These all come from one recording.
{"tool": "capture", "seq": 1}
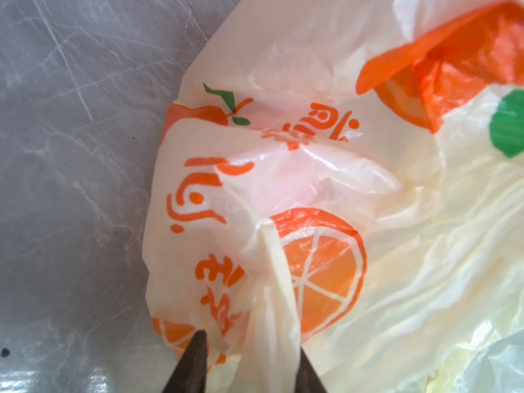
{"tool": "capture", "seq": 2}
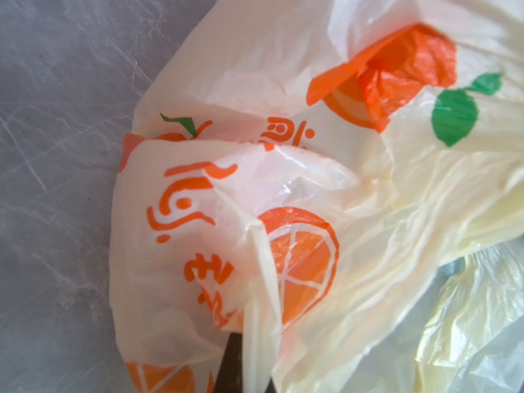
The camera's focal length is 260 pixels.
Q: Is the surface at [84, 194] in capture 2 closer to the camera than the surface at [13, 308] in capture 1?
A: Nope.
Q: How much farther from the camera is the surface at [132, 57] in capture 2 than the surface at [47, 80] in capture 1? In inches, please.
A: 2.0
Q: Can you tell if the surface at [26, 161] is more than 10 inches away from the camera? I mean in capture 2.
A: Nope.
